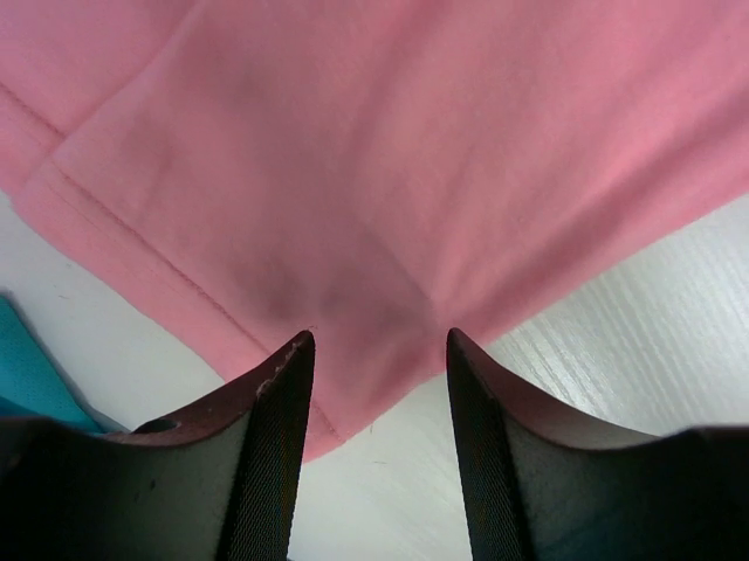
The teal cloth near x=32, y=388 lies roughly 5.3 inches from the fingertips.
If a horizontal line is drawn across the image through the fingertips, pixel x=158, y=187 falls above it.
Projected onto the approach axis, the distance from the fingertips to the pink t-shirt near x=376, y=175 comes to 1.2 inches.
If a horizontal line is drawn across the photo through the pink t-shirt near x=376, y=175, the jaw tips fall below it.
